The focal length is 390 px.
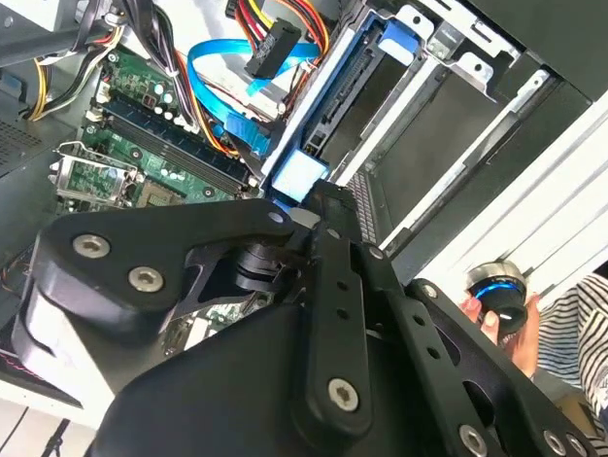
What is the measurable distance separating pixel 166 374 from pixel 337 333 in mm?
32

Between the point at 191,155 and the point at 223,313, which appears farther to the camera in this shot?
the point at 223,313

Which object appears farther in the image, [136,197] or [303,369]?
[136,197]

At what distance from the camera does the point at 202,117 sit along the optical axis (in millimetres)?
286

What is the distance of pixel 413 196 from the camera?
0.259 m

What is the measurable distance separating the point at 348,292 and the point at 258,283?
29 millimetres

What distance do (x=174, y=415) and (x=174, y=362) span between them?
10 mm

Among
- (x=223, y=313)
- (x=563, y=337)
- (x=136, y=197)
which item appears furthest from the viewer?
(x=563, y=337)

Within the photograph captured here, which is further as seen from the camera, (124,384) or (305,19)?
(305,19)

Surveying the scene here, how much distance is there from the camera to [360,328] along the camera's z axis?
0.081 m

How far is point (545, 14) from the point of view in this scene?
147mm

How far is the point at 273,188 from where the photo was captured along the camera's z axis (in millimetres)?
219

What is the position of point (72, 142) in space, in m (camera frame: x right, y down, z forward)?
(-0.202, -0.075, 0.333)

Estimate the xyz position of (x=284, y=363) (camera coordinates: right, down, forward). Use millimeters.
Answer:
(-4, 25, 73)

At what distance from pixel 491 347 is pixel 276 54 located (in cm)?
12.9

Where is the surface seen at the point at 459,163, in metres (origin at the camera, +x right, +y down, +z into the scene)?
(0.077, -0.032, 0.190)

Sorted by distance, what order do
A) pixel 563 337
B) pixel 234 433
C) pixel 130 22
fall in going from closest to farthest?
pixel 234 433 → pixel 130 22 → pixel 563 337

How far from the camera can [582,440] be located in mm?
84

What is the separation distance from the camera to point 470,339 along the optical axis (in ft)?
0.339

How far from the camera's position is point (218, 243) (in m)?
0.092

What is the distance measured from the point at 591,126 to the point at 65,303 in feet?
1.382

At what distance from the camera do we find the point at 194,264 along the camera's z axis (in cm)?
9.3

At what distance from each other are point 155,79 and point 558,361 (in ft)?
2.754
